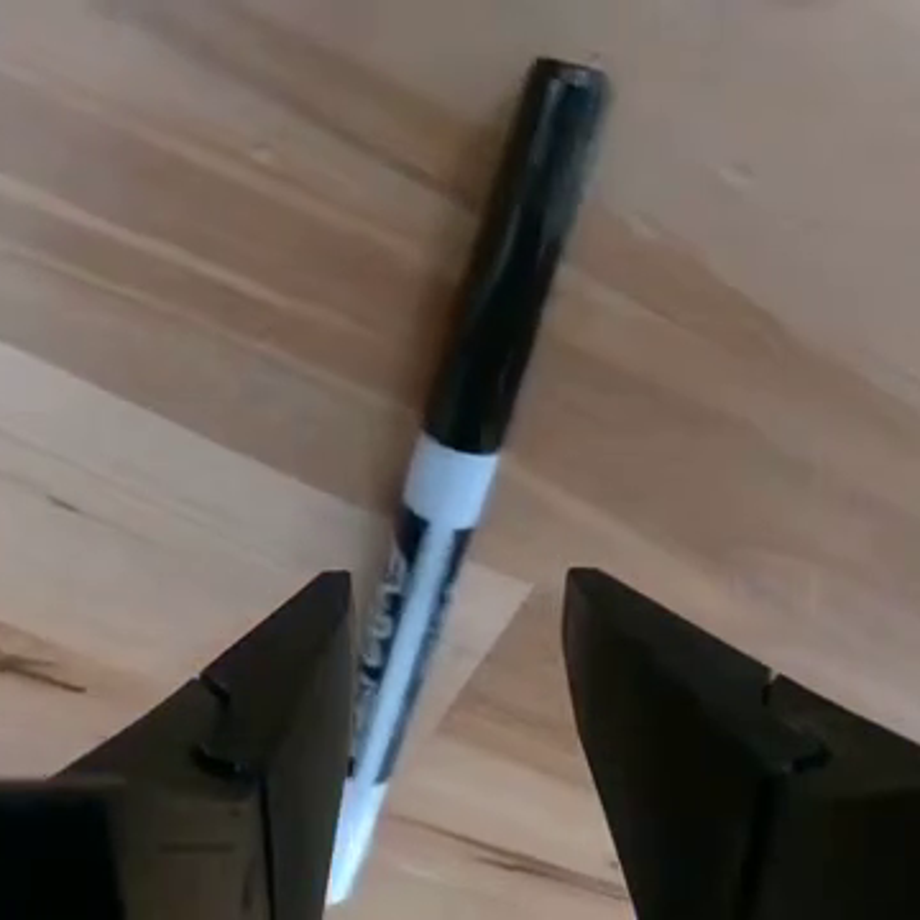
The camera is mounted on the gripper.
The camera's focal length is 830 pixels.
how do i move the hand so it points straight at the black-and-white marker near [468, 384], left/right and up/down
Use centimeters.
Right 0.0 cm; up 2.6 cm

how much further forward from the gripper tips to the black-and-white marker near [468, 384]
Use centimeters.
1.2 cm

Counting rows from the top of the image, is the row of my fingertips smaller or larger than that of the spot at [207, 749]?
Smaller

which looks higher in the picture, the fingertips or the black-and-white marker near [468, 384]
The black-and-white marker near [468, 384]

